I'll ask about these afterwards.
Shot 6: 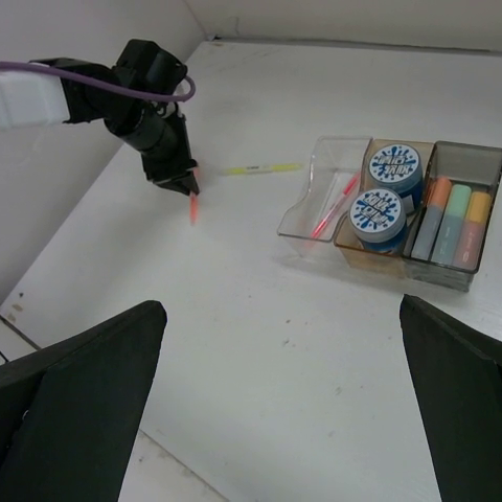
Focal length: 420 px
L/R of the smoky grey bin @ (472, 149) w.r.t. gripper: Right.
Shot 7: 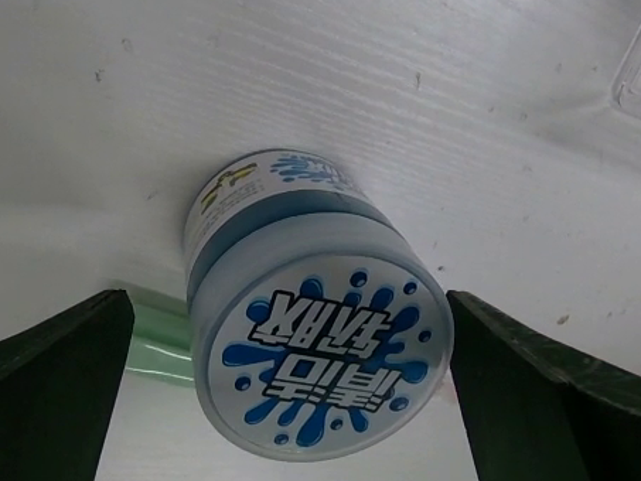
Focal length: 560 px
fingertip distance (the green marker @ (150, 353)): 2.8 inches.
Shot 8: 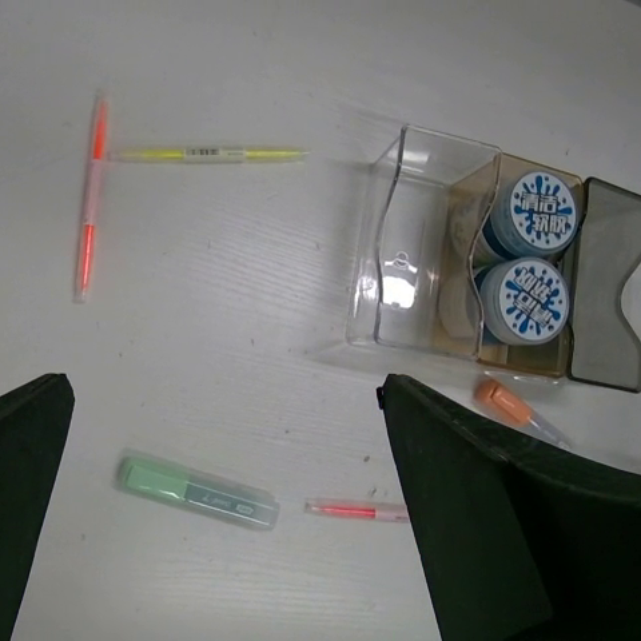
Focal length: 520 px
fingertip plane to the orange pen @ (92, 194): 8.9 inches.
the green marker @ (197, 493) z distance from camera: 14.9 inches.
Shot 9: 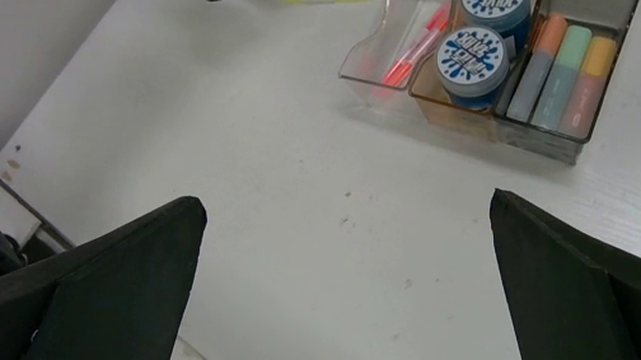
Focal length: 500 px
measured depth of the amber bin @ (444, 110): 17.6 inches.
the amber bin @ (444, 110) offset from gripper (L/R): Right: 3.1 inches.
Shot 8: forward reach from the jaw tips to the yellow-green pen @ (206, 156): 10.6 inches.
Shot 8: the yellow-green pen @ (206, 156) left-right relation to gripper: Left.
